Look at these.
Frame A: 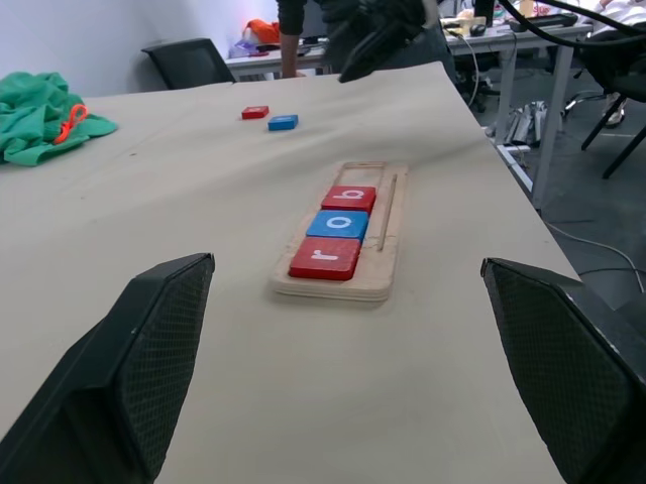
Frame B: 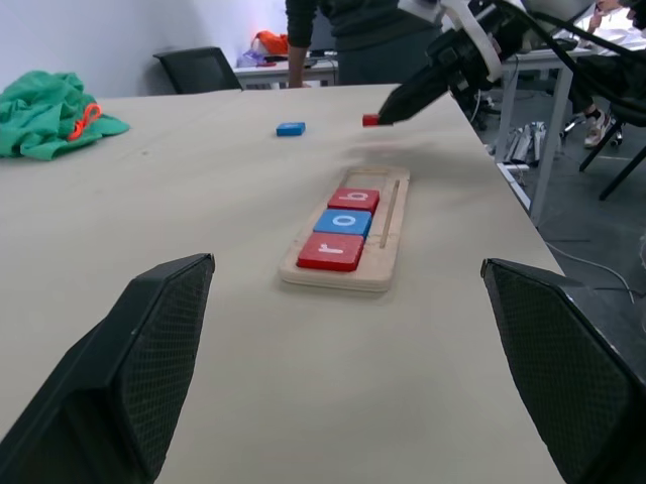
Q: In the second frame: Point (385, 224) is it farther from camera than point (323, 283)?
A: yep
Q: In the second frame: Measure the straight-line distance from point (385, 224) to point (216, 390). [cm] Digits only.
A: 14.8
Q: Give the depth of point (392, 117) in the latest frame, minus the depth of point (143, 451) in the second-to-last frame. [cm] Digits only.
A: 31.3
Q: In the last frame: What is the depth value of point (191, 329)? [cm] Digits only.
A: 8.4
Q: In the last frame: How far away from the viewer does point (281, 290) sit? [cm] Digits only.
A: 19.7
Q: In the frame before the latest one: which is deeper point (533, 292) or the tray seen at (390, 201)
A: tray seen at (390, 201)
